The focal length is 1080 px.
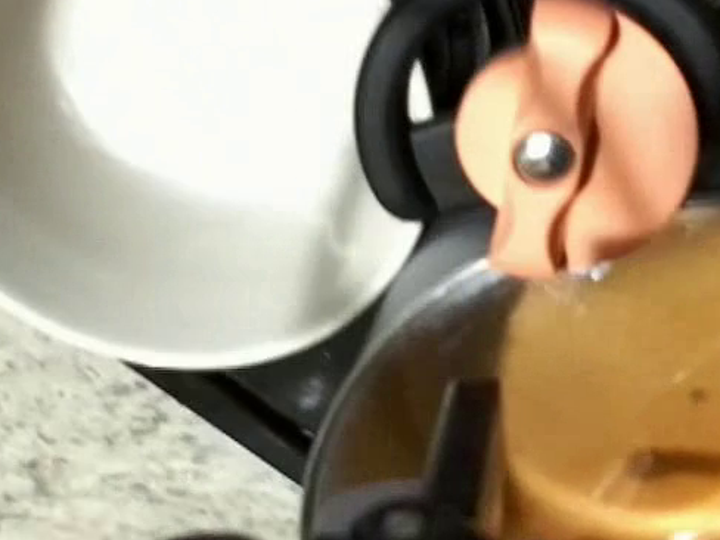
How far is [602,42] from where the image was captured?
22.2 centimetres

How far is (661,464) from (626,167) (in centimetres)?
23.6

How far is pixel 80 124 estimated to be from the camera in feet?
1.263

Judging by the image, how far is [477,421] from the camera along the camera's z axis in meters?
0.140

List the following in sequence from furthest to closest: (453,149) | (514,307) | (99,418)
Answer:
(99,418) → (514,307) → (453,149)

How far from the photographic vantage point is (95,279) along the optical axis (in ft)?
1.193

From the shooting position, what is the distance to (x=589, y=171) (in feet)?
0.778

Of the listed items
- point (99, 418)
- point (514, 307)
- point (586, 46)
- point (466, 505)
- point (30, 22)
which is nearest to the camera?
point (466, 505)

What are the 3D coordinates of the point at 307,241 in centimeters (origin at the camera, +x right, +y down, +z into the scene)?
(-1.6, -0.9, 36.7)

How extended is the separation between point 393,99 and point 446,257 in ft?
0.174

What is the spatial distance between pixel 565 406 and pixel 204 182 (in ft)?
0.539

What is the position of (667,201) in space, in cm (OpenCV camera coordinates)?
(6.8, -1.6, 23.5)

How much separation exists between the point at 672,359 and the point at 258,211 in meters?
0.168

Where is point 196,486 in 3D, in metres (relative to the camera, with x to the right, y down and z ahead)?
(-0.077, 0.106, 0.554)

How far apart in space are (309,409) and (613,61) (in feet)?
0.861

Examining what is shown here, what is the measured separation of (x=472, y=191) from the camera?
0.864 ft

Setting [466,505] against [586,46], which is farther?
[586,46]

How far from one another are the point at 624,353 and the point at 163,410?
0.227 metres

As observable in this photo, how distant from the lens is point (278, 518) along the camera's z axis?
0.555 m

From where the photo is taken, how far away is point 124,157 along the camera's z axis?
39.0 centimetres

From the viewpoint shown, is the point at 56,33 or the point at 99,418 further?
the point at 99,418

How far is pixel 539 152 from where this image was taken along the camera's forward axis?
0.773 ft

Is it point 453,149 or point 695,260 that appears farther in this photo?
point 695,260
